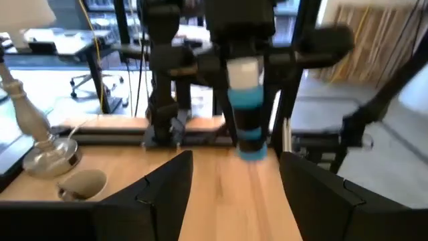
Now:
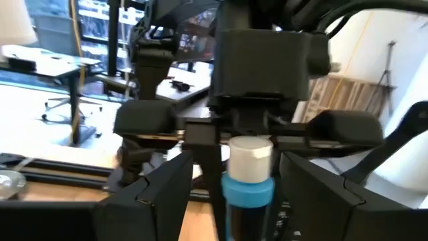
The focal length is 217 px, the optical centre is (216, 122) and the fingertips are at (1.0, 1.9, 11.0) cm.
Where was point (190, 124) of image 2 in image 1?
[200, 55]
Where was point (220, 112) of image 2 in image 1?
[219, 43]
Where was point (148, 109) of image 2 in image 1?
[169, 50]
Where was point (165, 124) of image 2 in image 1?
[184, 58]
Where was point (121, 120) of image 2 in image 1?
[152, 62]
